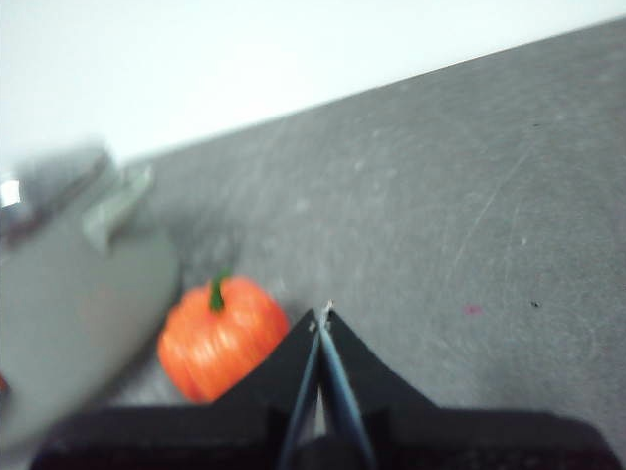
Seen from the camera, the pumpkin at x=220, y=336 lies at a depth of 277 mm.
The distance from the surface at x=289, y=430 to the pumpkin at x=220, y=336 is 209 mm.
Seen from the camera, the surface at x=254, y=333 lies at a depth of 280 mm.
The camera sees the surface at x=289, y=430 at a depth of 77 mm.
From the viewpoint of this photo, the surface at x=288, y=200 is 510 mm away.
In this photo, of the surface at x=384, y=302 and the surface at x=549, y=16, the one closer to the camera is the surface at x=384, y=302.
